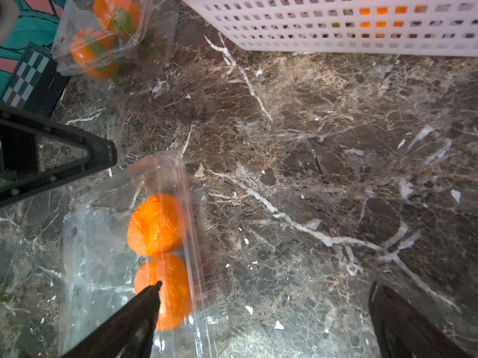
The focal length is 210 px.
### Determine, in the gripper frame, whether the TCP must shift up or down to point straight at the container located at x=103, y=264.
down

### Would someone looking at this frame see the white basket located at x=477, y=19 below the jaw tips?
no

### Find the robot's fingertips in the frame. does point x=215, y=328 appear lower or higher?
lower

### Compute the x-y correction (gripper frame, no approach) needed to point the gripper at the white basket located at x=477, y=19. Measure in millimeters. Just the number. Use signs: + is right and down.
126, -110

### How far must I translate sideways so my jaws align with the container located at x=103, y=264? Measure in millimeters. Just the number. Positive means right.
-206

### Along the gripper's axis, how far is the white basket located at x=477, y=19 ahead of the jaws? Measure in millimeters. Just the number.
90

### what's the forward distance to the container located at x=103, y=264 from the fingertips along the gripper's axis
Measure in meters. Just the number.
0.13

